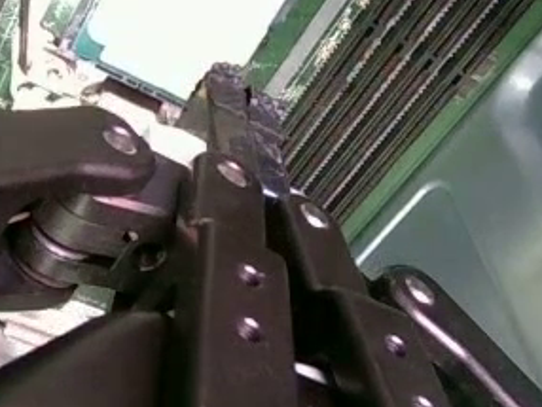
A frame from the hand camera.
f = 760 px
What's the z-distance of the spot at pixel (336, 31) from the camera, in inches? No need to be exact. Use a full sentence. Answer: The picture puts the spot at pixel (336, 31) at a depth of 8 inches.
What's the z-distance of the spot at pixel (292, 129) from the camera, in inches? No need to be exact. Use a full sentence. Answer: The picture puts the spot at pixel (292, 129) at a depth of 9 inches.
What's the z-distance of the spot at pixel (173, 281) from the camera, in inches? No need to be exact. Use a full sentence. Answer: The picture puts the spot at pixel (173, 281) at a depth of 4 inches.
What's the z-distance of the spot at pixel (510, 61) from the camera, in inches? No need to be exact. Use a full sentence. Answer: The picture puts the spot at pixel (510, 61) at a depth of 9 inches.
